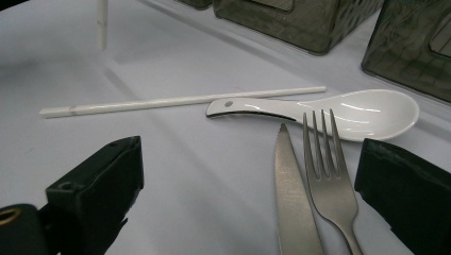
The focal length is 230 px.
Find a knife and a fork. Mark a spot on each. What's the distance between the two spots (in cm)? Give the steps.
Knife: pixel (299, 241), depth ≈ 11.7 cm
Fork: pixel (329, 183), depth ≈ 13.2 cm
Difference in the image plane ≈ 3.4 cm
Depth difference = 13.2 − 11.7 = 1.5 cm
Distance = √(difference in the image plane² + depth difference²) = √(3.4² + 1.5²) = 3.7 cm
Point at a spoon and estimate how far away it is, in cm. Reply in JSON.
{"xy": [377, 114], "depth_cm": 14.6}
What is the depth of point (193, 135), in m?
0.172
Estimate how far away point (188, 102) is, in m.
0.193
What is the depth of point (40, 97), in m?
0.234
